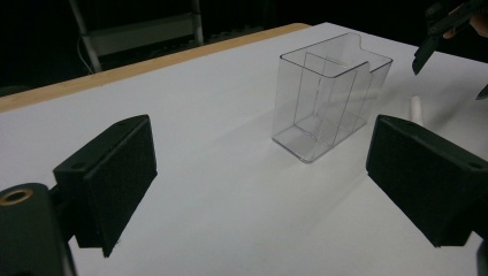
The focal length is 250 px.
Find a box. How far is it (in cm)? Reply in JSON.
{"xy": [328, 98], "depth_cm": 22.1}
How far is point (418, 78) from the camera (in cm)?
43.8
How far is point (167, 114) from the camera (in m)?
0.34
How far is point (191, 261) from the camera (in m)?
0.19
